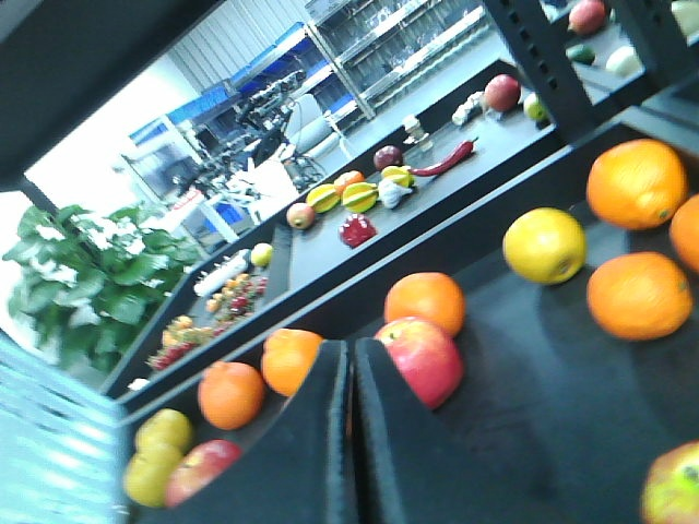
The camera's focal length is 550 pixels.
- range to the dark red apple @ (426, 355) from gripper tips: 42.6 cm
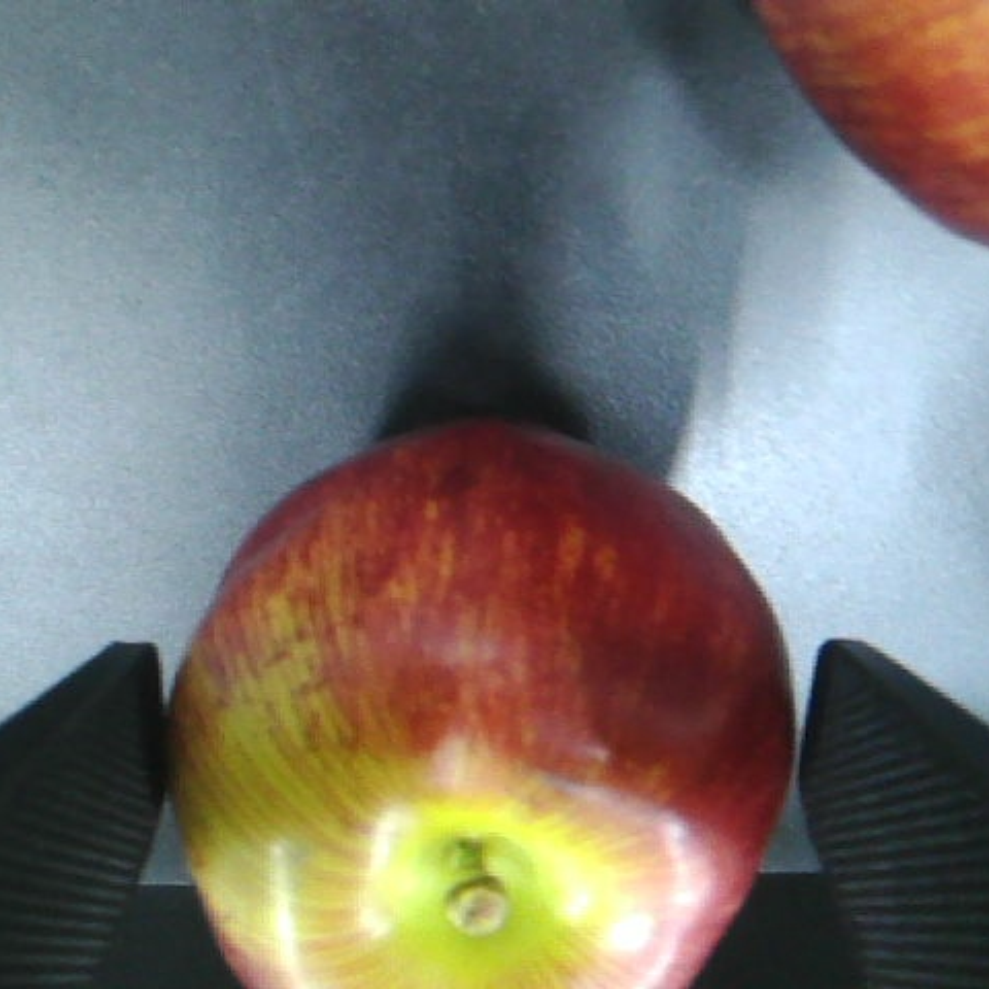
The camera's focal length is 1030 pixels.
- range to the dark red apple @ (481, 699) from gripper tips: 2.7 cm
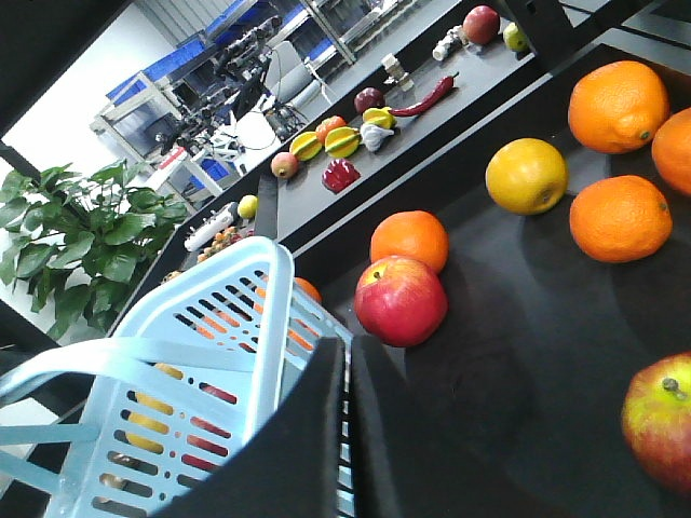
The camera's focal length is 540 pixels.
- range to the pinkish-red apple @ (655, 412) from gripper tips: 22.0 cm
